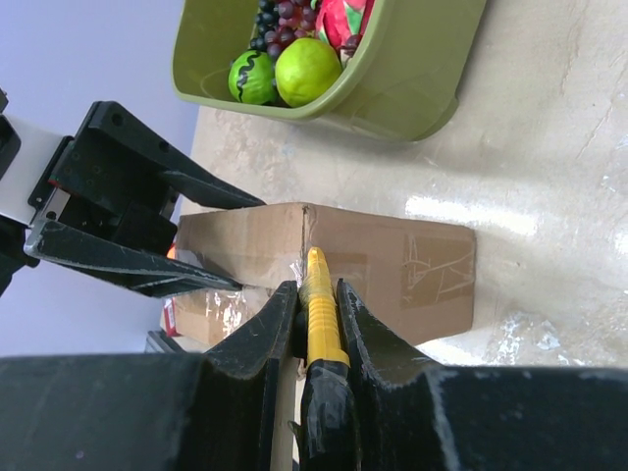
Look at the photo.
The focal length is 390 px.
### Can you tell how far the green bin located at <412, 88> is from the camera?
0.335 meters

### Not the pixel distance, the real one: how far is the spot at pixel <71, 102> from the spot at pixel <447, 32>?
0.697 meters

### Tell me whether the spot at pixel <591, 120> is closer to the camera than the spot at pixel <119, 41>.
Yes

